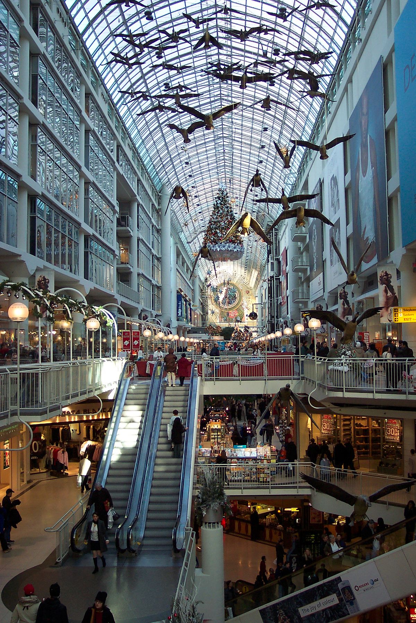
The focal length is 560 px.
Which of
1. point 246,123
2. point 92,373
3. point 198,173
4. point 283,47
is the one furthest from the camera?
point 198,173

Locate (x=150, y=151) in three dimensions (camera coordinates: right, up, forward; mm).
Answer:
(-5508, 15334, 53438)

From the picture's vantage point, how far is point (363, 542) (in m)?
12.0

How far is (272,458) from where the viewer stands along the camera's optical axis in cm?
2055

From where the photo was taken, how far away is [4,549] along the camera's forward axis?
13.2 m

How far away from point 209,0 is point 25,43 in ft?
62.6

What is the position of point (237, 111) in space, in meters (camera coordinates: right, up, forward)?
(2.87, 19.35, 54.22)

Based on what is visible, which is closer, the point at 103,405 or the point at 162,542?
the point at 162,542

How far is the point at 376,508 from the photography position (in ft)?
53.5

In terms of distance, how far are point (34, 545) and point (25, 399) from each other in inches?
170

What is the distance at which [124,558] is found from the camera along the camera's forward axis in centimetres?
1267

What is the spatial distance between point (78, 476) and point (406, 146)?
15.7m

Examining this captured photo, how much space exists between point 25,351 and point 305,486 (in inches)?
383

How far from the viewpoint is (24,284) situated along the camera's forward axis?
1318 cm

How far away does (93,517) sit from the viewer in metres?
12.2

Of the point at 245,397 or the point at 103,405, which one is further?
the point at 245,397

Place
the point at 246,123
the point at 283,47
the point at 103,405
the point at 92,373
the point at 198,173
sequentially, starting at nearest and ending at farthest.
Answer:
the point at 92,373 < the point at 103,405 < the point at 283,47 < the point at 246,123 < the point at 198,173

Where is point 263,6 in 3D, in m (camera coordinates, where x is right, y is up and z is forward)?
(3.52, 19.38, 35.47)

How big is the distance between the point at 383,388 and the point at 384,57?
13665mm

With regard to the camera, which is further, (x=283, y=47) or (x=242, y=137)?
(x=242, y=137)

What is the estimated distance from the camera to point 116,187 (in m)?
41.5

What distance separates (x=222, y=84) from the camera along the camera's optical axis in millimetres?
49562

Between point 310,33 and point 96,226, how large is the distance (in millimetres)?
17739
